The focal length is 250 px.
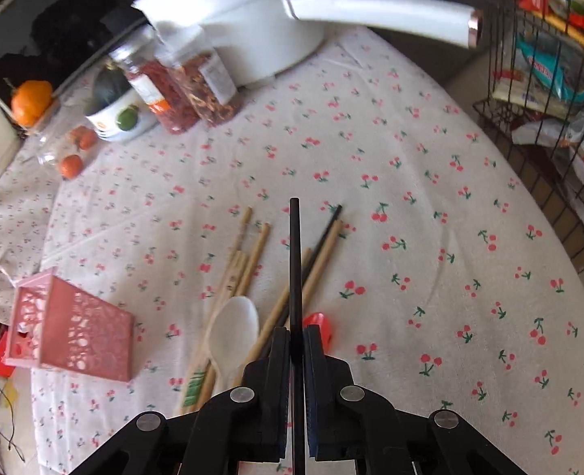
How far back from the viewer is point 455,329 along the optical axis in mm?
169

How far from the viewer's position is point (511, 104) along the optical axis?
30.2 centimetres

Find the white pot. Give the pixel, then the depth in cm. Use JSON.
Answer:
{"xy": [234, 33], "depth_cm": 28.2}

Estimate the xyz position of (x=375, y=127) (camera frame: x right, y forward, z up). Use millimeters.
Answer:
(81, 274, 109)

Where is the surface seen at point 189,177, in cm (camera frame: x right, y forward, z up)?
(-11.3, 31.6, 6.7)

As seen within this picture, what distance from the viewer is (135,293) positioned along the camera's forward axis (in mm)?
263

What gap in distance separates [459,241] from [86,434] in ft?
1.270

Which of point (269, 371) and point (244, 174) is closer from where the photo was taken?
point (269, 371)

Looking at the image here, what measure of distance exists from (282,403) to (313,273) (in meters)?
0.147

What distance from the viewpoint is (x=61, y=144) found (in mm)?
386

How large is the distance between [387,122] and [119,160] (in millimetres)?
371

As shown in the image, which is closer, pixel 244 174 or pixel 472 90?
pixel 244 174

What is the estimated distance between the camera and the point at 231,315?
8.18 inches

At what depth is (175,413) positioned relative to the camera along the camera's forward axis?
195mm

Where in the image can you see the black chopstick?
[294,273]

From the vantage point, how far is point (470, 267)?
0.607 feet

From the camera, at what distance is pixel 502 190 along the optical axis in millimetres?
201

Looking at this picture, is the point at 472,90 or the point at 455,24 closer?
the point at 455,24

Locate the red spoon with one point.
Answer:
[320,324]

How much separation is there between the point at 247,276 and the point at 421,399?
15.7cm
